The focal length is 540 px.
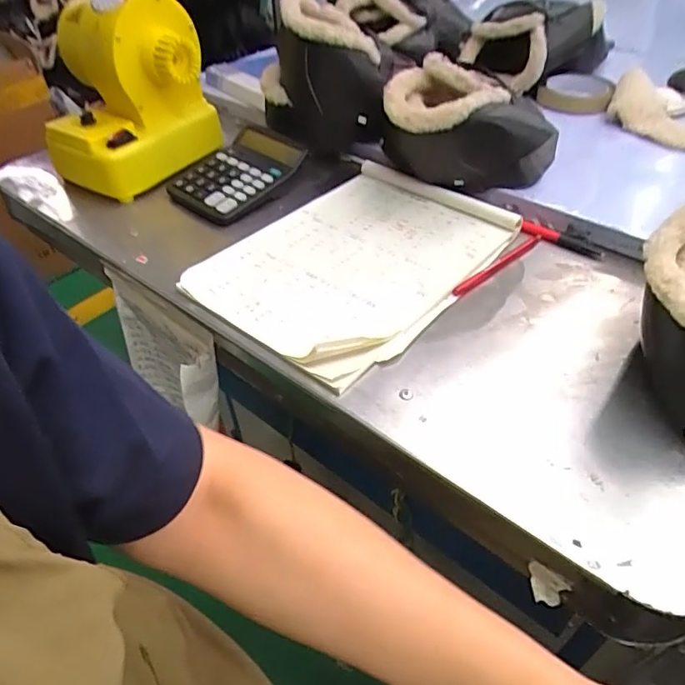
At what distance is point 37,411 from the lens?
0.191 meters

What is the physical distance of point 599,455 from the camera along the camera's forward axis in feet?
1.247

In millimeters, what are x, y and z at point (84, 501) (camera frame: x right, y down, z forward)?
(-102, 63, 214)

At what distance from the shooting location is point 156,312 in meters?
0.559

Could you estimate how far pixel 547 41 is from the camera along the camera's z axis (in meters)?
0.746

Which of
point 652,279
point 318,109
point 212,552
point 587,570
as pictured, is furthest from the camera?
point 318,109

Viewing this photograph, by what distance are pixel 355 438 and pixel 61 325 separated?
0.856ft

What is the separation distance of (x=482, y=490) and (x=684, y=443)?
156 mm

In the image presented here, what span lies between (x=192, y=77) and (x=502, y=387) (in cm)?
52.3

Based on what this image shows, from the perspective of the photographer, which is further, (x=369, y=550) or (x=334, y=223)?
(x=334, y=223)

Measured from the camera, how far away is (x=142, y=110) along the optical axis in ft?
2.171

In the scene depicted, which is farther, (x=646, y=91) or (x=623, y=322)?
(x=646, y=91)

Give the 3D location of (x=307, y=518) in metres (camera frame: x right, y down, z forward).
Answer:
(-0.018, 0.091, 0.280)

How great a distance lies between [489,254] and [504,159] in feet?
0.411

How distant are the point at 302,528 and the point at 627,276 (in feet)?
1.420

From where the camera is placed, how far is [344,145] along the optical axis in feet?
2.293

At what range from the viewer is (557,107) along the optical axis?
2.521 ft

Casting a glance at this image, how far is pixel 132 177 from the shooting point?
618mm

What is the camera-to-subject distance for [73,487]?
208 mm

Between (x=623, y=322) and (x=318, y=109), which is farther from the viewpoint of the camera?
(x=318, y=109)

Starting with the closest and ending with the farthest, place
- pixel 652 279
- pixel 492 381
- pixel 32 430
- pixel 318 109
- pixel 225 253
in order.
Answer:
pixel 32 430 → pixel 652 279 → pixel 492 381 → pixel 225 253 → pixel 318 109

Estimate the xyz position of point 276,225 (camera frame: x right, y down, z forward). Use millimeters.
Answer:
(-73, -128, 591)

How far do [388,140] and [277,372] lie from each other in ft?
1.138
